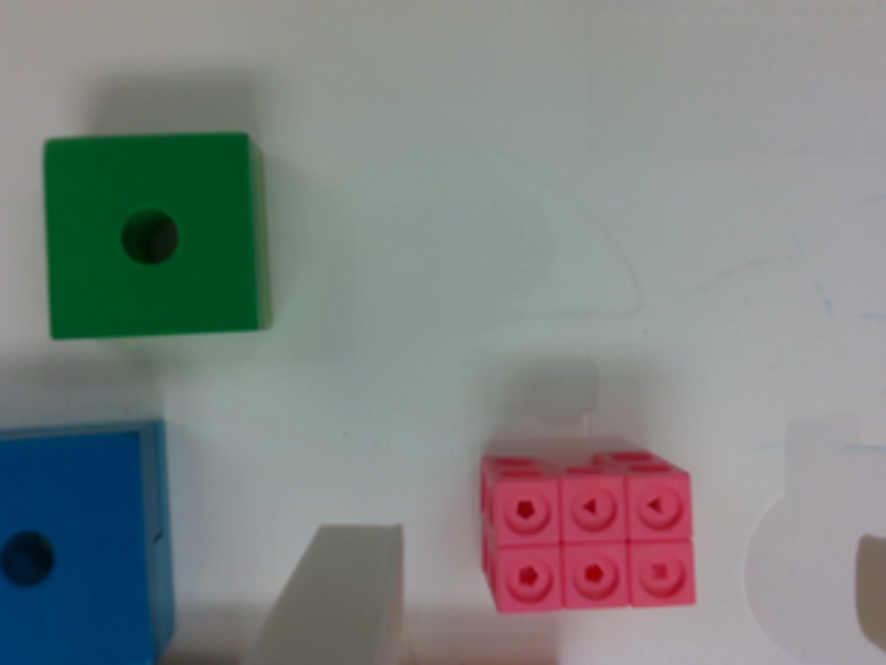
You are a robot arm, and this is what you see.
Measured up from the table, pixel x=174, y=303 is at 2.9 centimeters.
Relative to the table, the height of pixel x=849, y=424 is 0.0 centimeters.
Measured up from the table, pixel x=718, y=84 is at 0.0 centimeters.
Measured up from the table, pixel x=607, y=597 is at 3.8 centimeters.
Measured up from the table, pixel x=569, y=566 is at 3.8 centimeters.
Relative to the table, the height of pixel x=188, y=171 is 2.8 centimeters.
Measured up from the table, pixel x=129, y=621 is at 2.7 centimeters.
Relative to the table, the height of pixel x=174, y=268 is 2.9 centimeters.
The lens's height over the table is 28.7 centimeters.
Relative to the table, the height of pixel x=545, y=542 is 3.8 centimeters.
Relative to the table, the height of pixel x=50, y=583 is 2.7 centimeters.
